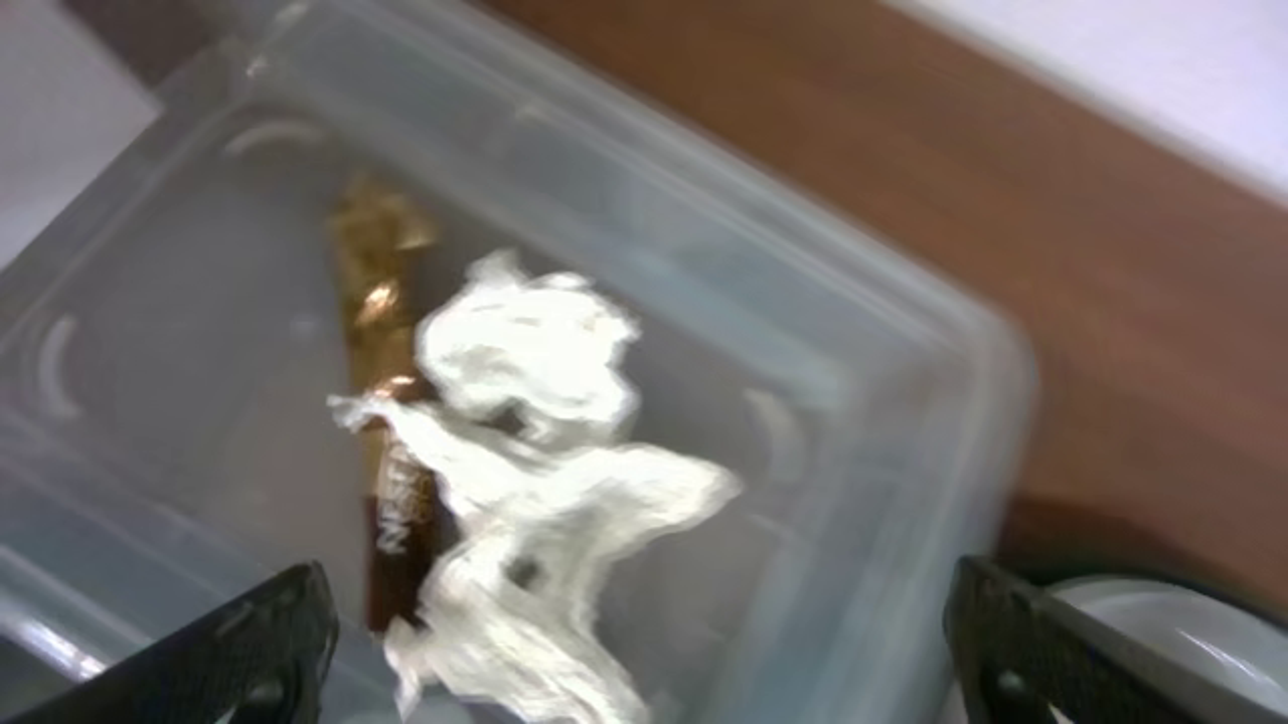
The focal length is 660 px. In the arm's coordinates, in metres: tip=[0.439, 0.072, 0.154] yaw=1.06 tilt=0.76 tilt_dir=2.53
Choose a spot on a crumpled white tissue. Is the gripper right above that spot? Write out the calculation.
Crumpled white tissue: at (536, 473)
Where the gripper would land: (604, 579)
Error right in the picture: about -0.025 m
Error up in the picture: about 0.035 m
Picture right, in the arm's axes = (cos(yaw), sin(yaw)) = (cos(1.06), sin(1.06)) = (0.489, 0.872)
Picture up, in the arm's axes = (-sin(yaw), cos(yaw)) = (-0.872, 0.489)
Move = error right * picture right + error up * picture up = -0.025 * (0.489, 0.872) + 0.035 * (-0.872, 0.489) = (-0.043, -0.005) m
Target = tip + move = (0.439, 0.072) + (-0.043, -0.005) = (0.396, 0.067) m
Length of the move = sqrt((-0.043)^2 + (-0.005)^2) = 0.043 m
Lined up (within 0.02 m)? 0.043 >= 0.02, so no
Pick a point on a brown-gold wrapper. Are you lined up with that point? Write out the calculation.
Brown-gold wrapper: at (383, 435)
Where the gripper would land: (604, 579)
Error right in the picture: about -0.077 m
Error up in the picture: about 0.046 m
Picture right, in the arm's axes = (cos(yaw), sin(yaw)) = (cos(1.06), sin(1.06)) = (0.489, 0.872)
Picture up, in the arm's axes = (-sin(yaw), cos(yaw)) = (-0.872, 0.489)
Move = error right * picture right + error up * picture up = -0.077 * (0.489, 0.872) + 0.046 * (-0.872, 0.489) = (-0.078, -0.045) m
Target = tip + move = (0.439, 0.072) + (-0.078, -0.045) = (0.361, 0.027) m
Length of the move = sqrt((-0.078)^2 + (-0.045)^2) = 0.090 m
Lined up (within 0.02 m)? 0.090 >= 0.02, so no
